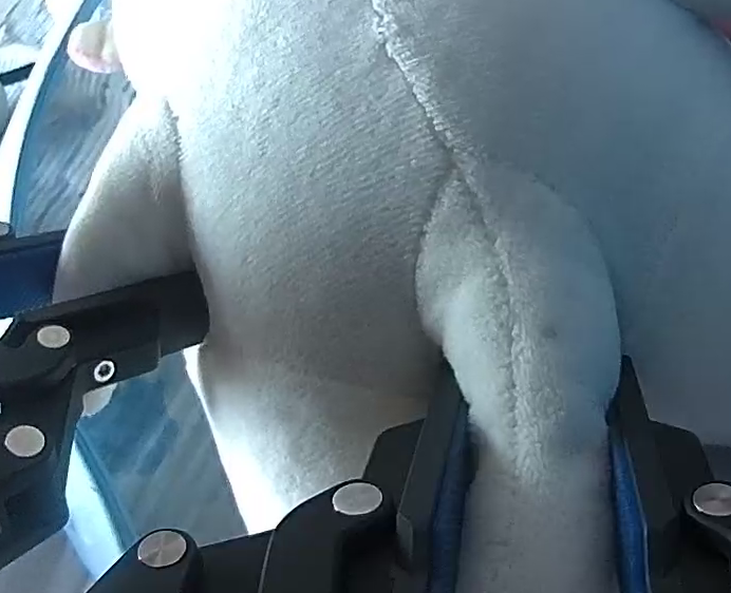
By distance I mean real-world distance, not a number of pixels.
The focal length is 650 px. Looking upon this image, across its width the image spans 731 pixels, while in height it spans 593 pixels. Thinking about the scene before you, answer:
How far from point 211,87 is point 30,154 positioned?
0.438 ft

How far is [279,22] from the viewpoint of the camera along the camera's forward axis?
117mm

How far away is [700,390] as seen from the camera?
118 millimetres

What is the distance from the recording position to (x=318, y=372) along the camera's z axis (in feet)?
0.397

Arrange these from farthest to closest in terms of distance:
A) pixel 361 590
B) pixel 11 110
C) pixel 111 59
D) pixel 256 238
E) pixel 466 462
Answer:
pixel 11 110 > pixel 111 59 > pixel 256 238 > pixel 466 462 > pixel 361 590

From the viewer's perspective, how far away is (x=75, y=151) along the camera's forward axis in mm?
292

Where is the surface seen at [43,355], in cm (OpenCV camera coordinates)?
(-6.2, 1.3, 11.4)

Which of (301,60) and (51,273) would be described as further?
(51,273)

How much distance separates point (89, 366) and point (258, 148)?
0.055m

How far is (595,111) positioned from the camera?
103mm

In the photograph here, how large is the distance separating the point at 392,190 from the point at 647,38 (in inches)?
2.23

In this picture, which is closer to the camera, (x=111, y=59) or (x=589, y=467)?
(x=589, y=467)

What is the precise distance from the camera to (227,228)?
12.5 centimetres

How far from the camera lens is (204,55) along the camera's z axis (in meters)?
0.127

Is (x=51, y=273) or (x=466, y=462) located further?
(x=51, y=273)

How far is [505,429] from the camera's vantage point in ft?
0.312

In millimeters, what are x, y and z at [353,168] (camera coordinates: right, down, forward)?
(-2, -22, 110)

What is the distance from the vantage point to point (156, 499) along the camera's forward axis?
0.661ft

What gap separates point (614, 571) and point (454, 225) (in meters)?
0.059

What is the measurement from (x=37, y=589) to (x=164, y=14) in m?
0.198

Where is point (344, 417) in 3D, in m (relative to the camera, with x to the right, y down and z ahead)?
(-0.004, 0.022, 0.119)

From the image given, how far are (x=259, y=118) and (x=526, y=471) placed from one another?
0.078 m

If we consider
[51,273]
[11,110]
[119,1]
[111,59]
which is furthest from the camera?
[11,110]
